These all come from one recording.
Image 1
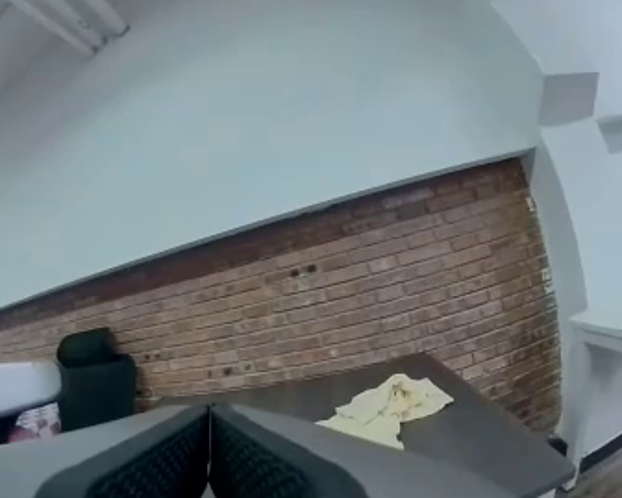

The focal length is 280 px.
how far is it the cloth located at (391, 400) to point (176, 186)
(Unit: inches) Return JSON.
{"value_in": 41.9}
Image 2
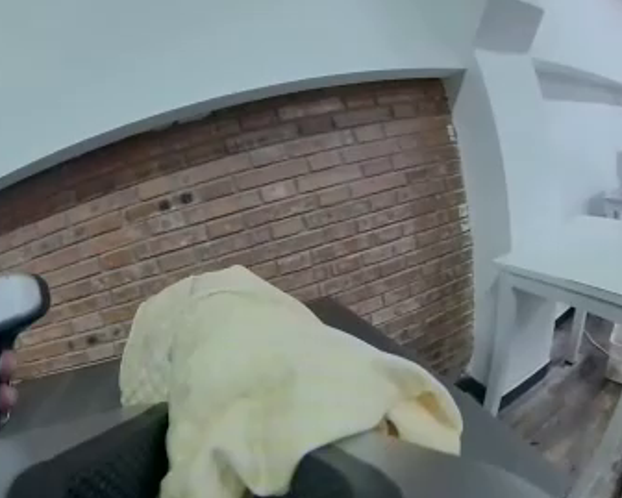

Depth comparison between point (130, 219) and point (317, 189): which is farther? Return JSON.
{"value": "point (317, 189)"}
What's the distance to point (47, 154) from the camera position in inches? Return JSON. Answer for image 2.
{"value_in": 19.3}
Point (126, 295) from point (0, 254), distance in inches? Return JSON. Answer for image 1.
{"value_in": 39.3}
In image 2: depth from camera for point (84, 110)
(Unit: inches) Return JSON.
{"value_in": 20.3}
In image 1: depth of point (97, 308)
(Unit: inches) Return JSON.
{"value_in": 44.4}
